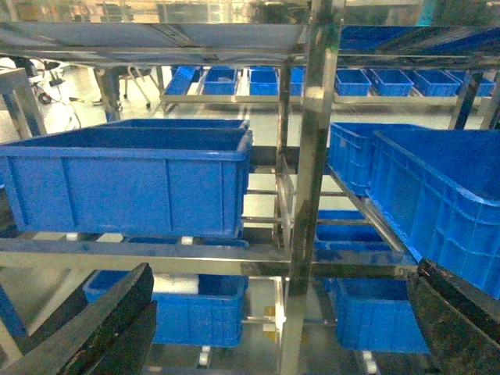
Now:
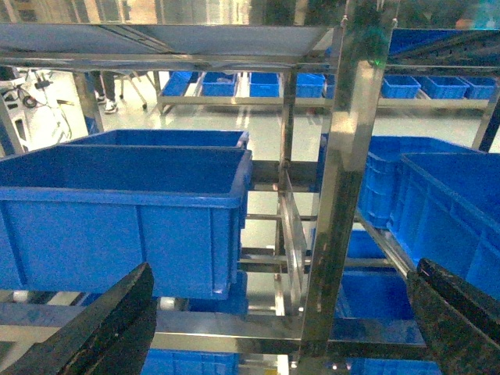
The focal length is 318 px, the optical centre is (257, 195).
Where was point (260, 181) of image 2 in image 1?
[260, 165]
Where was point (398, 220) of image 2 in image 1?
[373, 185]
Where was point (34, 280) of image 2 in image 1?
[85, 222]
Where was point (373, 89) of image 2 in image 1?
[332, 66]
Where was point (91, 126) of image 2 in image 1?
[109, 118]
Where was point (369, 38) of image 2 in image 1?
[327, 32]
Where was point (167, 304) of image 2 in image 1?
[186, 242]
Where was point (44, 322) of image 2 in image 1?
[94, 252]
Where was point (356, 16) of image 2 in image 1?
[318, 17]
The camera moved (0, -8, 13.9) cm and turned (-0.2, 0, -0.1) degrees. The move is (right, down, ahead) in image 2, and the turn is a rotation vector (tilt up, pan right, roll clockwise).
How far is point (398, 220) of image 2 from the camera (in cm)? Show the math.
Same point in image 1: (373, 185)
Lens distortion: small
With the camera's turn undone = (373, 185) rotated by (0.2, 0, 0.1) degrees = (373, 184)
Disparity in y = 184 - 220 = -36 px
Pixels from centre = 184 - 195 = -11 px
Depth = (focal length × move down - pixels from centre × move ahead) / disparity = (318 × (-8) - (-11) × 13.9) / (-36) = (-2544 - (-152.9)) / (-36) = -2391.1 / (-36) = 66.4 cm
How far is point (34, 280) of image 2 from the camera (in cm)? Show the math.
Same point in image 1: (85, 222)
Lens distortion: small
With the camera's turn undone = (85, 222) rotated by (0.2, 0, 0.1) degrees = (85, 221)
Disparity in y = 221 - 280 = -59 px
Pixels from centre = 221 - 195 = 26 px
Depth = (focal length × move down - pixels from centre × move ahead) / disparity = (318 × (-8) - 26 × 13.9) / (-59) = (-2544 - 361.4) / (-59) = -2905.4 / (-59) = 49.2 cm
